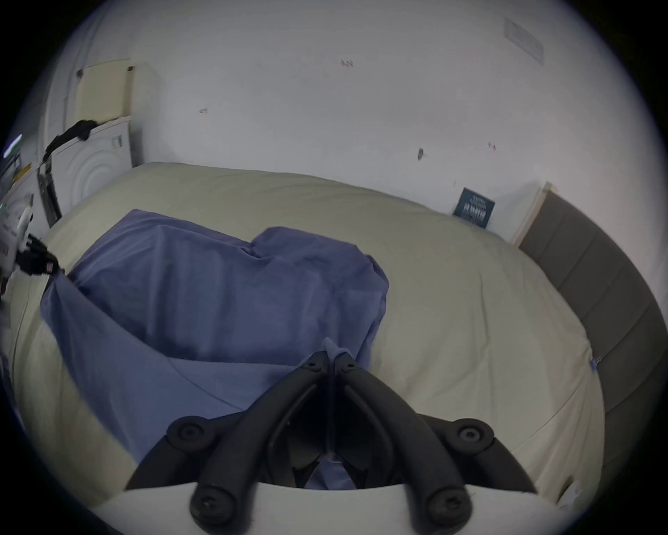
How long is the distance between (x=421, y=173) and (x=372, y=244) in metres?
0.495

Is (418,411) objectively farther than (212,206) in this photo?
No

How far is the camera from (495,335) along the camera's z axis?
0.238 metres

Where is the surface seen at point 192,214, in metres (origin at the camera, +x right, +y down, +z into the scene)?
(-0.315, -0.120, 0.358)

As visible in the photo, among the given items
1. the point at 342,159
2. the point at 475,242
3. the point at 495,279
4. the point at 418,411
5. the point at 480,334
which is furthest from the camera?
the point at 342,159

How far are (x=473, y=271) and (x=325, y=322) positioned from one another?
0.361 metres

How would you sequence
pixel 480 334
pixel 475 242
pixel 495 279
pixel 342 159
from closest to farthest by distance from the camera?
pixel 480 334
pixel 495 279
pixel 475 242
pixel 342 159

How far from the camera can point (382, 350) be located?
208 mm

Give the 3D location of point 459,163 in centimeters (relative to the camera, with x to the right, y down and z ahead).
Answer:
(48.0, -40.1, 59.0)

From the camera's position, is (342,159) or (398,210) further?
(342,159)

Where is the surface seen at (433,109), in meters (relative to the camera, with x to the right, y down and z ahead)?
(0.352, -0.563, 0.495)

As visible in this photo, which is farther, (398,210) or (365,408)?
(398,210)

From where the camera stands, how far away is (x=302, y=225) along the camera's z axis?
1.262 ft

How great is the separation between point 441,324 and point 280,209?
0.388m

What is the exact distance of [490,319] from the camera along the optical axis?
0.264 m

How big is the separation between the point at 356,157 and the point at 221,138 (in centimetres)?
62.0

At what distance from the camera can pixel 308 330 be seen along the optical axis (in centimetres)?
19.1

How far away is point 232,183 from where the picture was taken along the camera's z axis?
520mm

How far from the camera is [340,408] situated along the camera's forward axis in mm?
80

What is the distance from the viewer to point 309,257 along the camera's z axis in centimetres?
25.8

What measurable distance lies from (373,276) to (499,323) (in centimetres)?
25.4

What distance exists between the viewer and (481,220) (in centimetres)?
69.3

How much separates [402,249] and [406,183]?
44.8cm
